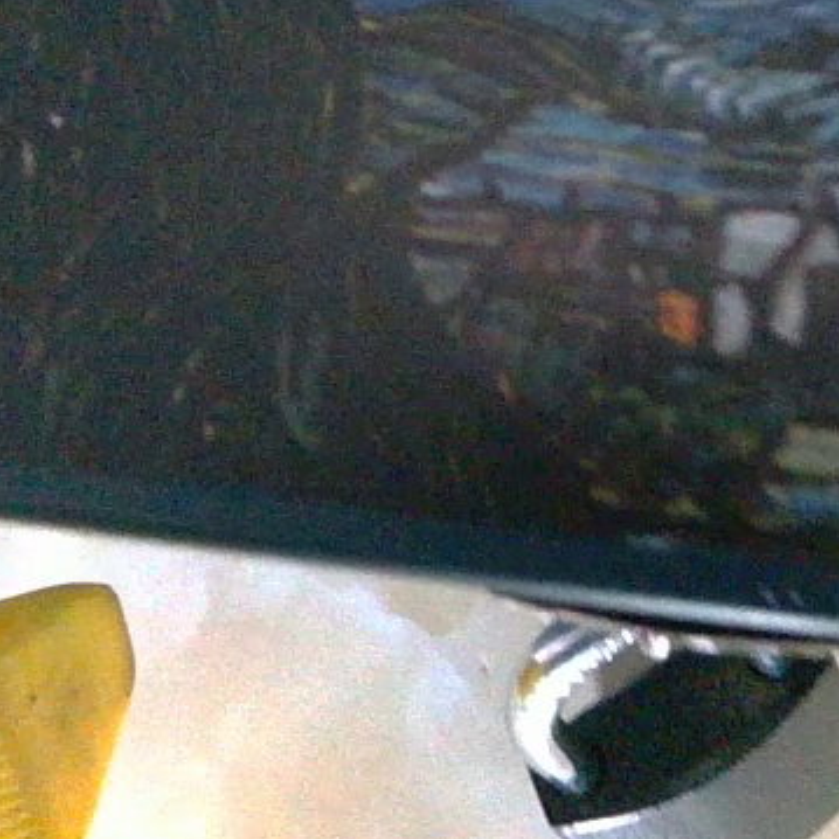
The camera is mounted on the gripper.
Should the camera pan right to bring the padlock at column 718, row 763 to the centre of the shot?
Yes.
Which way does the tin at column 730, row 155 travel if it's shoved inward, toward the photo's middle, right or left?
Left.
